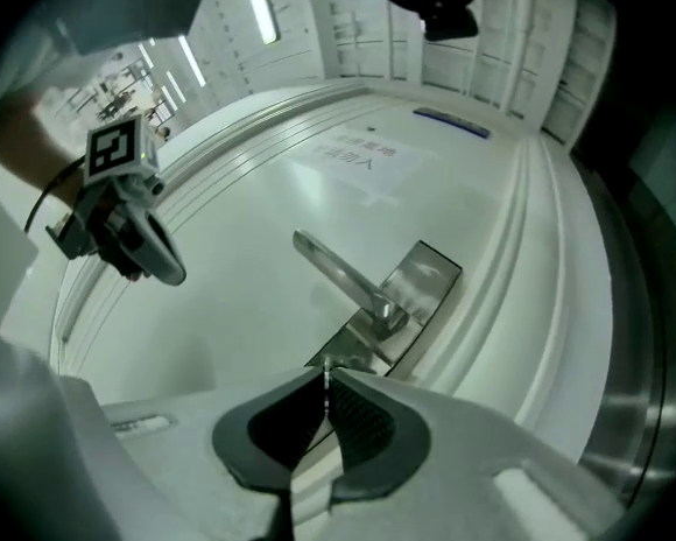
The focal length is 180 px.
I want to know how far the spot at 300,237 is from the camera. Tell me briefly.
Its depth is about 170 mm.
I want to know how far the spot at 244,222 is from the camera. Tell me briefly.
Its depth is about 298 mm.
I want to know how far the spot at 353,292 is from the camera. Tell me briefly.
Its depth is about 144 mm.
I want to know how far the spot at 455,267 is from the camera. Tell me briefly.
Its depth is about 204 mm.
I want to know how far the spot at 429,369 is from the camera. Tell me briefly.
Its depth is about 142 mm.
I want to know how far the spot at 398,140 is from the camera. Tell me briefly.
Its depth is about 382 mm.
